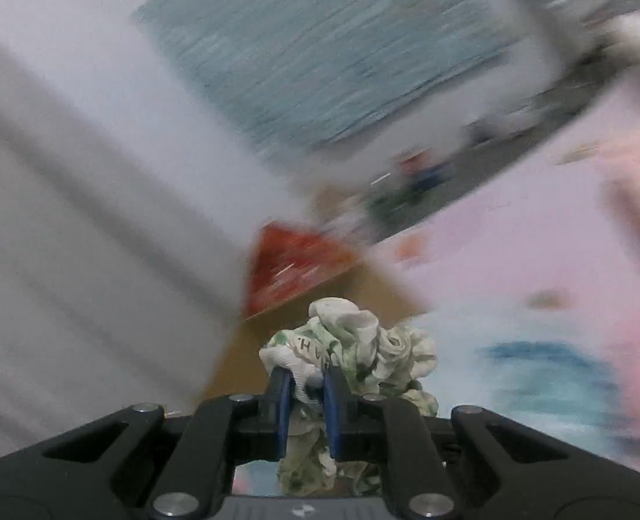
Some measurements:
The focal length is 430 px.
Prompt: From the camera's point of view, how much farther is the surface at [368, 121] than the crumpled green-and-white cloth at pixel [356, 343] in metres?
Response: About 1.75 m

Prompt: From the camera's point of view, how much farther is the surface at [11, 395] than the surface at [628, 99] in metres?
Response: About 0.82 m

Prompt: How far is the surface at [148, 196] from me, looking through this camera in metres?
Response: About 1.84 m

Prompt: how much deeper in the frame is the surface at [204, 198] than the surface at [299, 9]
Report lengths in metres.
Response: About 0.32 m

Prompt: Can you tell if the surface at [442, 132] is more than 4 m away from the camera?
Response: No

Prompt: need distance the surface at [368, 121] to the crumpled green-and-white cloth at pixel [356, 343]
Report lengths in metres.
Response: About 1.87 m

